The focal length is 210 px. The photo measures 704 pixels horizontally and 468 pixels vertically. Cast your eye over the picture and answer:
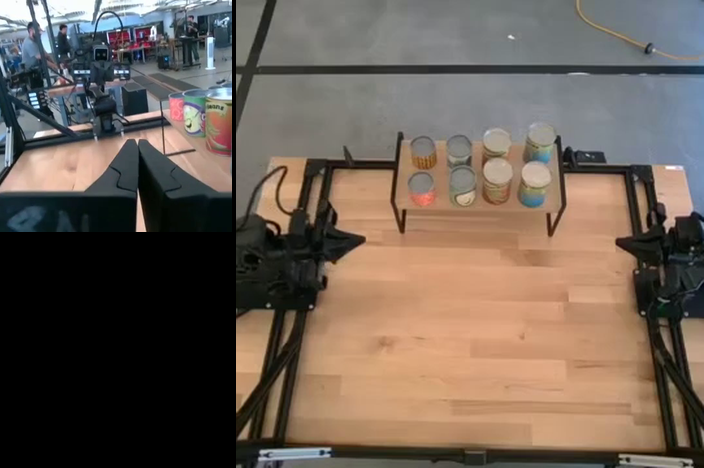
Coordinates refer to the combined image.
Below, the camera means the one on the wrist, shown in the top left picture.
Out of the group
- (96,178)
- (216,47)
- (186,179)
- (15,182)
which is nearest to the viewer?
(186,179)

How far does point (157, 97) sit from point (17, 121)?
3549mm

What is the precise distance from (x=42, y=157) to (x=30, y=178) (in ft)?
0.417

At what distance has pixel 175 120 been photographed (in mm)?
518

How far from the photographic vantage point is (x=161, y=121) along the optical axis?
0.874 metres

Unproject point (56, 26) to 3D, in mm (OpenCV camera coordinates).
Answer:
(-1217, -1845, 4237)

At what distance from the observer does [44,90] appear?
2.319 m

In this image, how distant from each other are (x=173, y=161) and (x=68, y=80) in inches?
78.11

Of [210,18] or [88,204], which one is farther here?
[210,18]

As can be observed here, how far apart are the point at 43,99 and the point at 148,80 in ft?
11.448

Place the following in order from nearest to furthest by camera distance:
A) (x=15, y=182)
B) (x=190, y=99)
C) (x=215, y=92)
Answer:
(x=215, y=92) < (x=190, y=99) < (x=15, y=182)

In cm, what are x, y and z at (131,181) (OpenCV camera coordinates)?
(0.5, 2.0, 6.3)

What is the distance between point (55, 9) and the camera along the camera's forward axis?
162.26 inches

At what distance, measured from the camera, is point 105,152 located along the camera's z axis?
0.727 metres

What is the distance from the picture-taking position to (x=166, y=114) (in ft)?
1.865

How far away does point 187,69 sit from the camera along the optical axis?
233.65 inches

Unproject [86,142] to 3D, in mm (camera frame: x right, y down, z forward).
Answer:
(-116, 106, 822)

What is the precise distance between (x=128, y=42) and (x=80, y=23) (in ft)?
5.189

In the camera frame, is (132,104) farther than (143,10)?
No

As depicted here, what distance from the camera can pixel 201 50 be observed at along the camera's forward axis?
609.3 centimetres

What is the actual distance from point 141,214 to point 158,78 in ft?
17.018

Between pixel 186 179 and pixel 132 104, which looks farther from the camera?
pixel 132 104

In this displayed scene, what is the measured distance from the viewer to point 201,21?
5363mm
